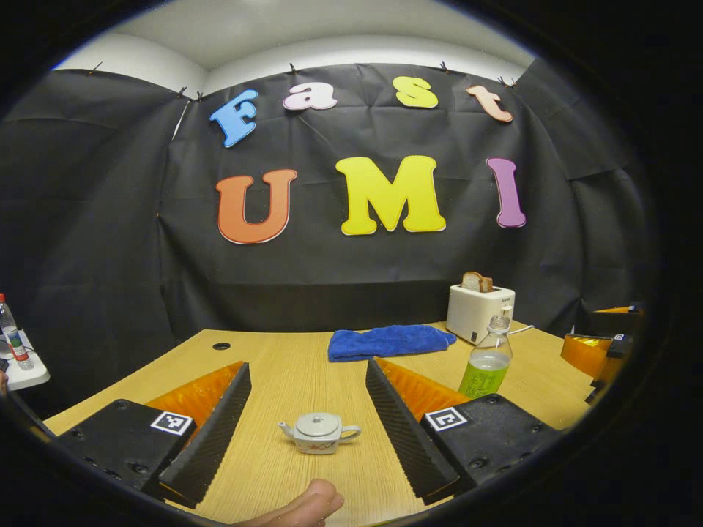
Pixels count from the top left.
What is the distance between the camera and the white toaster at pixel 480,311?
Answer:
489 mm.
If I'm looking through this camera, how far away is the folded blue towel at pixel 389,342?
Answer:
543 mm.
Which object has the greater depth, the small white teapot at pixel 318,433 or the spot at pixel 477,269?
Answer:
The spot at pixel 477,269.
State how much farther from the camera the spot at pixel 219,277 is than the spot at pixel 267,422.
Answer:
414 mm.
How much further from the camera does the spot at pixel 415,225 appear to be than the wooden table at pixel 291,380?
Answer:
288 mm.
Can you tell how far the spot at pixel 215,160 is from the camera?
Answer:
714 mm.
How far from the spot at pixel 477,269 is the small white teapot at pixel 318,433?
Answer:
688 mm.
I'd like the distance from the camera to the spot at pixel 407,197.
Answer:
690 mm.
